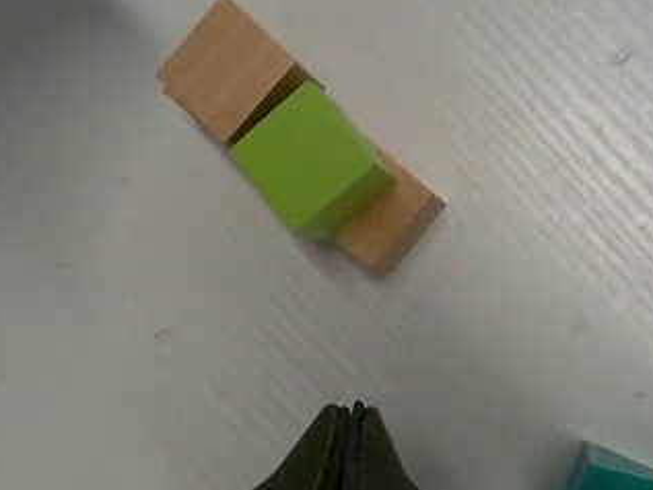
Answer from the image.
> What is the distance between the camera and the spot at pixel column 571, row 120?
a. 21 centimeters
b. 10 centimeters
a
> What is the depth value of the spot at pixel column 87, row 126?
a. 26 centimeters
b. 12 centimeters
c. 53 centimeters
a
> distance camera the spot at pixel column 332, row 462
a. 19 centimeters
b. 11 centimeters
b
